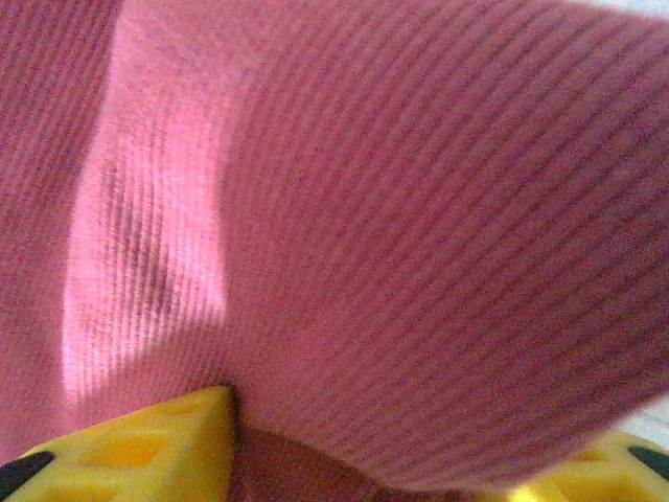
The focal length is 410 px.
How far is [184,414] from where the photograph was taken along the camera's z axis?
7.6cm

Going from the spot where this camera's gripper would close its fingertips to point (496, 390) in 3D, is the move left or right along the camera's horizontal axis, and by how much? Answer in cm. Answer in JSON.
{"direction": "right", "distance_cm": 1.9}

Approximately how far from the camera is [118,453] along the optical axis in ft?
0.232

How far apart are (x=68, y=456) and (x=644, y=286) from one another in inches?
3.15

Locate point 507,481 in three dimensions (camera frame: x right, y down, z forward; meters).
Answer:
(0.025, 0.032, 0.056)

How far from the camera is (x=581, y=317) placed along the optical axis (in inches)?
1.70

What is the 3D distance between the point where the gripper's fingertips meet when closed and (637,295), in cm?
6.7

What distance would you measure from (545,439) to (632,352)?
15 millimetres

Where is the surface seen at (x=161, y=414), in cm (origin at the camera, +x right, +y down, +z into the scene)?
(-3.1, 3.0, 7.6)

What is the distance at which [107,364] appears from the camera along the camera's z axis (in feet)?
0.336

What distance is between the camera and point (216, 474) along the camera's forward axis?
80 mm

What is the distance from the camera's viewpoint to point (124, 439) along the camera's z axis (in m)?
0.071

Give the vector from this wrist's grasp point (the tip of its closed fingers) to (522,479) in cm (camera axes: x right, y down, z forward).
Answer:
(2.4, -0.5, -3.8)

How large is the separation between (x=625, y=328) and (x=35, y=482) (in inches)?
3.02

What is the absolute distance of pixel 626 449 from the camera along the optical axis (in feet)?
0.203

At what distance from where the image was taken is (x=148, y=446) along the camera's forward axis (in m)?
0.071

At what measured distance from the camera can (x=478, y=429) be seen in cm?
5.3

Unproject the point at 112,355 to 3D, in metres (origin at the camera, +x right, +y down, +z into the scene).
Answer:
(-0.054, 0.026, 0.102)

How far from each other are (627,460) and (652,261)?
0.038m
